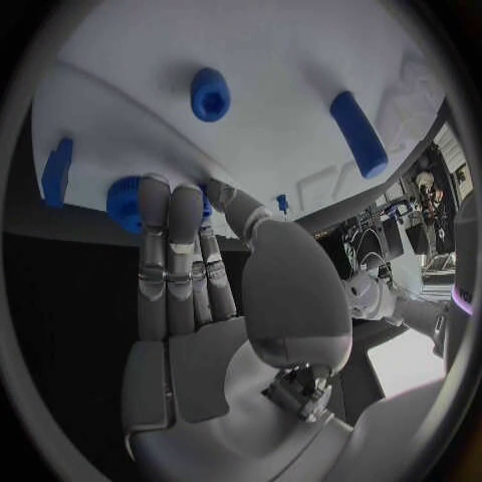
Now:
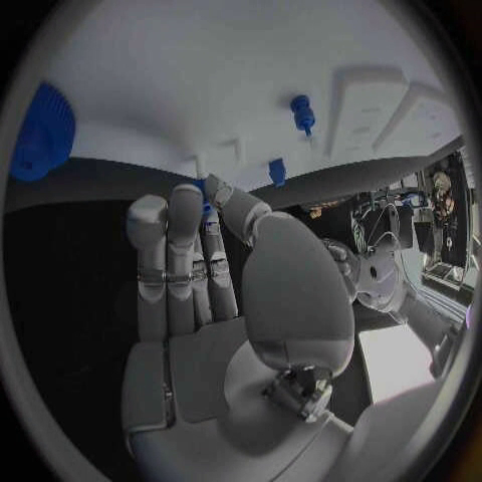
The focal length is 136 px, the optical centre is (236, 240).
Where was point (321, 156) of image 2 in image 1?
[299, 211]
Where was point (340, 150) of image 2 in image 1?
[310, 206]
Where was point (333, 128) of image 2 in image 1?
[301, 200]
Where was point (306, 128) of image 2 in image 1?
[284, 210]
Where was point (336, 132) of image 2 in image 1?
[303, 201]
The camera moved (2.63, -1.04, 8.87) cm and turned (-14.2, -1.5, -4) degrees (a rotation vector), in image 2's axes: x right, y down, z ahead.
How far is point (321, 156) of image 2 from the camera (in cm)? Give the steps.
Match in image 1: (299, 211)
Lens distortion: too large to triangulate
Depth: about 14.2 cm
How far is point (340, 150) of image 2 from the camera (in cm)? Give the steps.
Match in image 1: (310, 206)
Lens distortion: too large to triangulate
Depth: about 11.9 cm
